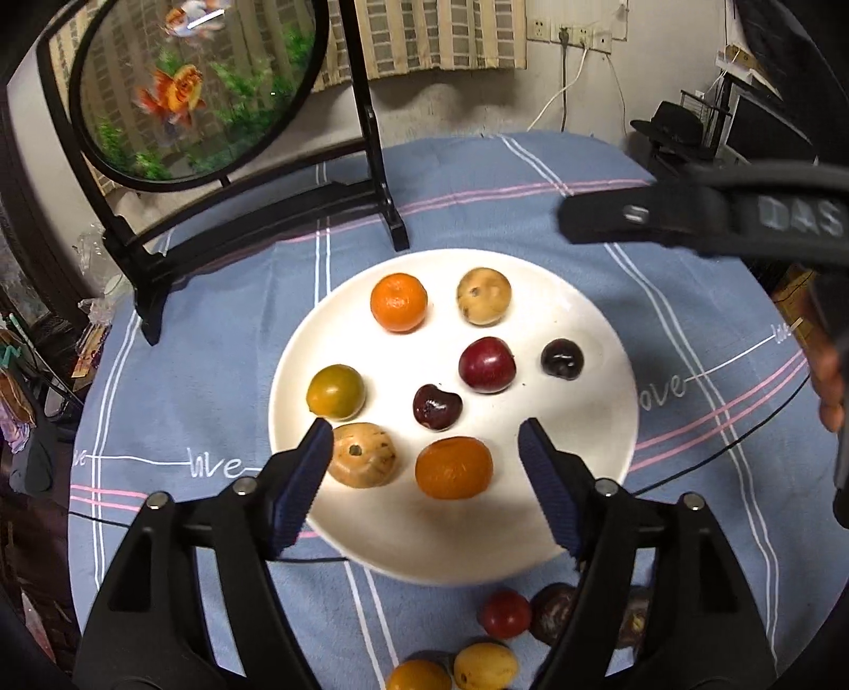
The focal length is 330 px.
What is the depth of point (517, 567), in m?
0.137
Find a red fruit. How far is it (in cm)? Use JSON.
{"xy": [487, 365], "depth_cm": 20.6}
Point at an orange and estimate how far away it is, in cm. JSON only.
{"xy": [399, 298], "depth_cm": 24.4}
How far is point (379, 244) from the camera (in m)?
0.356
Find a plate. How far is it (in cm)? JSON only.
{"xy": [408, 535], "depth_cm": 17.2}
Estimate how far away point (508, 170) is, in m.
0.401
